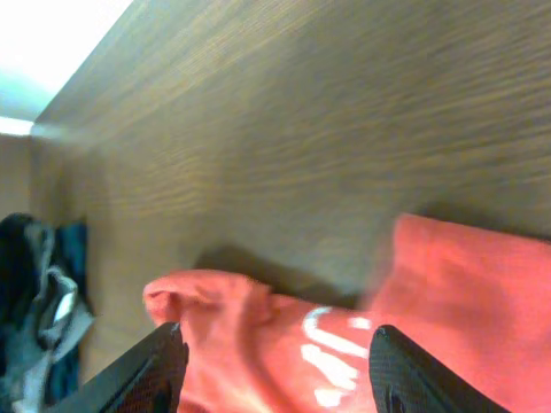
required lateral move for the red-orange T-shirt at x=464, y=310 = right
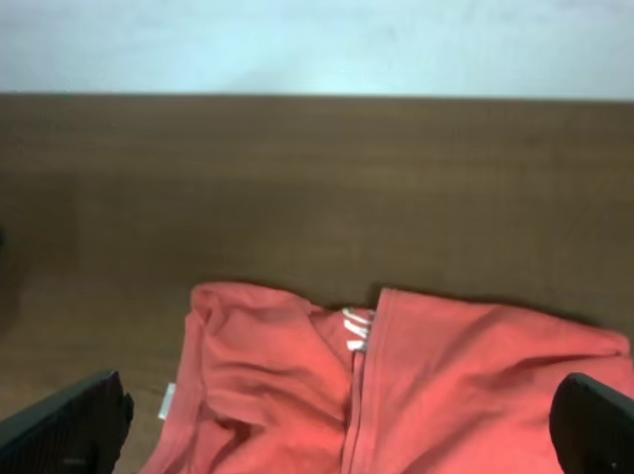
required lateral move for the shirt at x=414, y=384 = right
